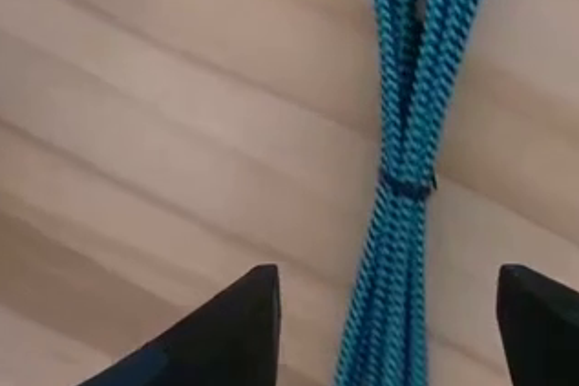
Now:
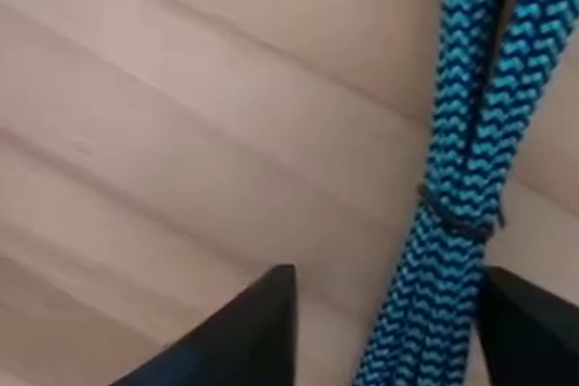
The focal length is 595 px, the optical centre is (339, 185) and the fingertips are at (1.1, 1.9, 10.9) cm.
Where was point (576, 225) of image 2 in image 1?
[505, 212]
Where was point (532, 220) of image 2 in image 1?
[463, 205]
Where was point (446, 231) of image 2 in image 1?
[395, 194]
